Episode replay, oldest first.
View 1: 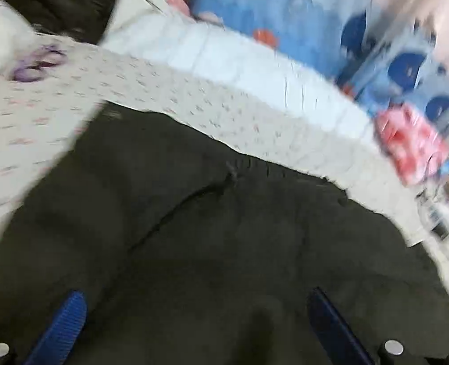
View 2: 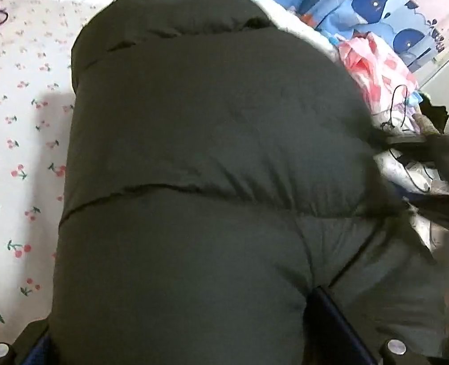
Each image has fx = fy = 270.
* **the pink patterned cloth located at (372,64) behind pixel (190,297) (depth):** 690 mm
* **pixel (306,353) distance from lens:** 88 mm
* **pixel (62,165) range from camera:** 211 mm
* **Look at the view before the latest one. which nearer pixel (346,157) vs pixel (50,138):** pixel (50,138)
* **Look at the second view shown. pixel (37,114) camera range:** 225 mm
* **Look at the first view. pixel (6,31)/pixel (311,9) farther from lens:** pixel (311,9)
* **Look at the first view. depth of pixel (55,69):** 348 mm
